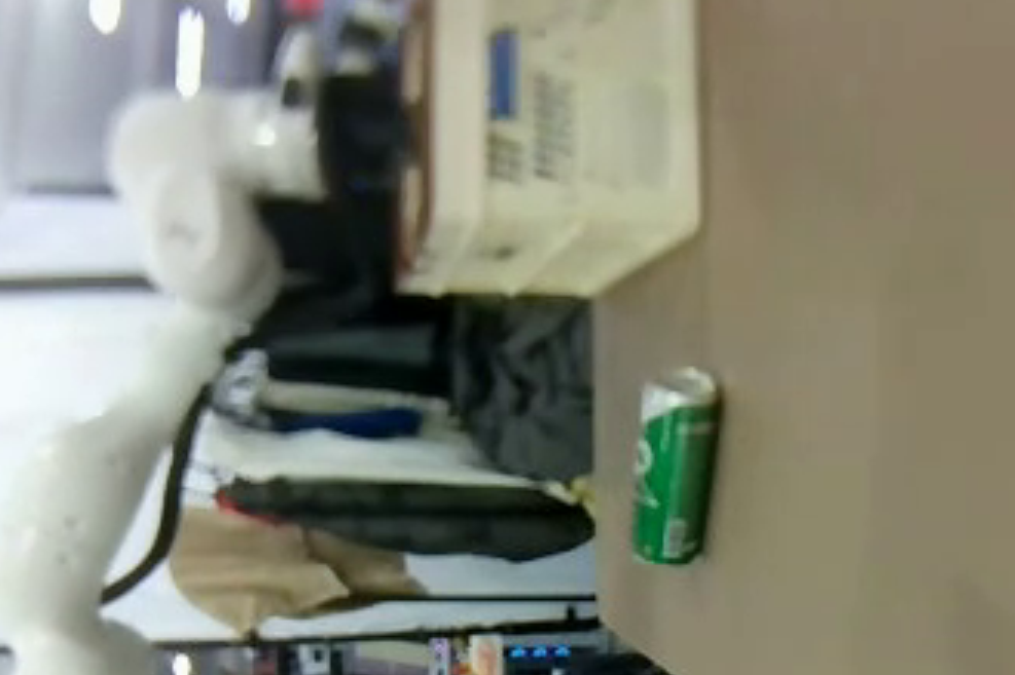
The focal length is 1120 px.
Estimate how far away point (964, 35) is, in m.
0.433
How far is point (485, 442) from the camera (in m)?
2.079
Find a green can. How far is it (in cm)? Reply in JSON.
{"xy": [683, 402], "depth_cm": 75.8}
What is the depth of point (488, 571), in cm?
228.5
